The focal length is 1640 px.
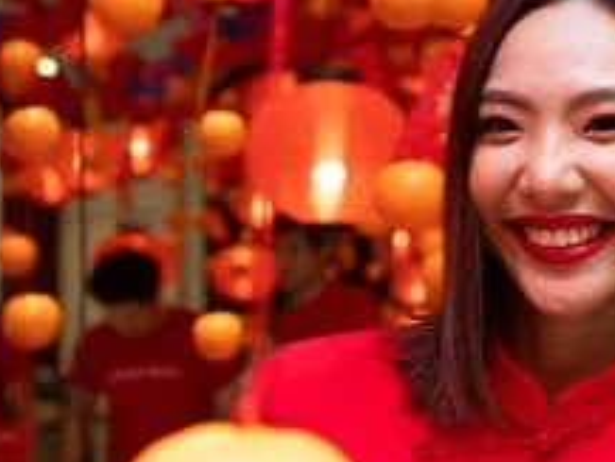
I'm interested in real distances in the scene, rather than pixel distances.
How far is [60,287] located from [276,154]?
7352mm

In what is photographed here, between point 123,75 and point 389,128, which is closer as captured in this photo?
point 389,128

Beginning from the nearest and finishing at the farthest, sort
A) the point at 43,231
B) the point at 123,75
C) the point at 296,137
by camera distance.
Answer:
the point at 296,137 < the point at 123,75 < the point at 43,231

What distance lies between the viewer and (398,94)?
4592 mm

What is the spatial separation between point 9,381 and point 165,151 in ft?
4.39

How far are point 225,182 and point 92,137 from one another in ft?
3.20

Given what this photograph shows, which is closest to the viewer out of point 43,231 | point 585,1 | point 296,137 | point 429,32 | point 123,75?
point 585,1

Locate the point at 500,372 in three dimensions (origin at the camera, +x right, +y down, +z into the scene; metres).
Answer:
(0.15, 0.11, 1.31)

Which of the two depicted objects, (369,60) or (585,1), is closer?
(585,1)

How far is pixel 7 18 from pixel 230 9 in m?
1.19

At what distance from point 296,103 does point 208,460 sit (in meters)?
1.53

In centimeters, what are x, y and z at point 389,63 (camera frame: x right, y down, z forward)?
(22, -44, 432)

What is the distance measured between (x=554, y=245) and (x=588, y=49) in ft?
0.48

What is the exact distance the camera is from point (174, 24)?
8.31 metres

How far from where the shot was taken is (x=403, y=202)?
6.15 feet

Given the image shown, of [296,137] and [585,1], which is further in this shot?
[296,137]

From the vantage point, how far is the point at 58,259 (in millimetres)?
9677

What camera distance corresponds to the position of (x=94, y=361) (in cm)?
417

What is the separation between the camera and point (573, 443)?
1.27 m

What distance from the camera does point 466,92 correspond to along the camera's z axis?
1254 mm

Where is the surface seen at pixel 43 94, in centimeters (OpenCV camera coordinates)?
(-55, -28, 349)

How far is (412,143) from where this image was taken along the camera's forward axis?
6.67 feet

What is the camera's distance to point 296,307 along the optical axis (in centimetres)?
375
